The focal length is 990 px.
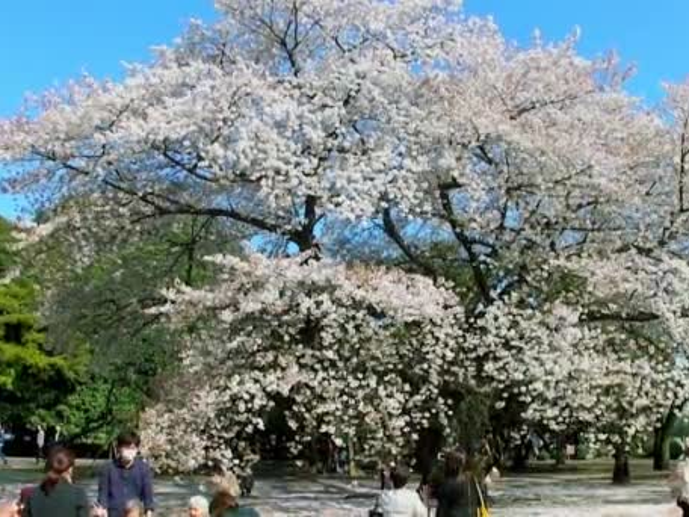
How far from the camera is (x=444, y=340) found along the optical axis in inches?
648

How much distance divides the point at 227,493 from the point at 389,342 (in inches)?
433

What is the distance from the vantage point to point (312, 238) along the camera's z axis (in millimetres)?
17740

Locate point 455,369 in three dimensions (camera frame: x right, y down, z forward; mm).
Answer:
(1871, 1872, 16705)

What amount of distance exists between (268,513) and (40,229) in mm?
6279

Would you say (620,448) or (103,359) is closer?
(103,359)

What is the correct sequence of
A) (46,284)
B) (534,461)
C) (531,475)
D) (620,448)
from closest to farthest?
1. (46,284)
2. (620,448)
3. (531,475)
4. (534,461)

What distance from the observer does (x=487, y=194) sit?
16948mm

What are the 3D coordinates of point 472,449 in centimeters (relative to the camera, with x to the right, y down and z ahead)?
(213, 320, 1657)

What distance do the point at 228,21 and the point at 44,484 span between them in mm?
13544

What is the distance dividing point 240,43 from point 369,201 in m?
4.74

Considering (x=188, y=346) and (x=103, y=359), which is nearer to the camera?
(x=188, y=346)

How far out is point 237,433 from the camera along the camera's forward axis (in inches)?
654

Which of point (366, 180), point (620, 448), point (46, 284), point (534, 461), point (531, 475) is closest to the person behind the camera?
point (366, 180)

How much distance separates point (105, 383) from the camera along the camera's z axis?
3909 centimetres

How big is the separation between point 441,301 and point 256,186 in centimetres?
378

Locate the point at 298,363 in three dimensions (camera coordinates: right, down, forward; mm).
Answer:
(-741, 1692, 16073)

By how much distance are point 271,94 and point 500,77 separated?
13.0 feet

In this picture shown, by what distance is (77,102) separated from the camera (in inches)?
674

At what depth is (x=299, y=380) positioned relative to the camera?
15.8 m

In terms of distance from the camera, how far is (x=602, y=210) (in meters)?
17.6

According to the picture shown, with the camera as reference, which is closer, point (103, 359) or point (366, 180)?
point (366, 180)

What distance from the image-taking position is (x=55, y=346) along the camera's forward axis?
20.9 meters
